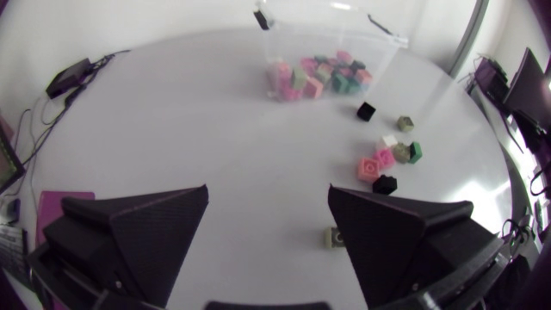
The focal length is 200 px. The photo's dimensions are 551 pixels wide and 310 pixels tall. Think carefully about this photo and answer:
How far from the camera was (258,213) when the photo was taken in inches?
10.25

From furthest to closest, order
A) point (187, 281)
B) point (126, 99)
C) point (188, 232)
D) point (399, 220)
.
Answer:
point (126, 99) > point (187, 281) > point (188, 232) > point (399, 220)

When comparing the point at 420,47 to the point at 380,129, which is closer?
the point at 380,129

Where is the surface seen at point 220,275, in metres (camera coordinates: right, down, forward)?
(-0.061, 0.177, 0.205)

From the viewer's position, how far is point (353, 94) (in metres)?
0.409

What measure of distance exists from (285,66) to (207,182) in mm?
227

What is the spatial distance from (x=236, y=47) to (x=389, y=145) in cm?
47.8

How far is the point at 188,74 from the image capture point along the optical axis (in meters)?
0.443

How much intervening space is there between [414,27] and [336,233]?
1.053 m

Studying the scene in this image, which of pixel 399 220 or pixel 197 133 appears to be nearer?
pixel 399 220

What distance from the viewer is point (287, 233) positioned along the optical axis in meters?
0.245

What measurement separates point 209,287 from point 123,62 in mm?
702

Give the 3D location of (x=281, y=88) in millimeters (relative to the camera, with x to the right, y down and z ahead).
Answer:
(26, -98, 356)

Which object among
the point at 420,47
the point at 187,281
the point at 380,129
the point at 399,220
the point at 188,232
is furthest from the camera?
the point at 420,47

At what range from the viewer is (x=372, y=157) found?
0.323m

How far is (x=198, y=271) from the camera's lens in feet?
0.673

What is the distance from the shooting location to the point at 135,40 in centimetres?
54.1

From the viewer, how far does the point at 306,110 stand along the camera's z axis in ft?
1.251

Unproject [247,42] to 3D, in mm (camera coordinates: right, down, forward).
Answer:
(-62, -303, 549)

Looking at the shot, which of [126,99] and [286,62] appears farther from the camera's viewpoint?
[126,99]

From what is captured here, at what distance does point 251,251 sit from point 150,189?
0.614 ft

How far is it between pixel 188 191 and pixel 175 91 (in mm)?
387

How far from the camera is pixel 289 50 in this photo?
0.915 ft
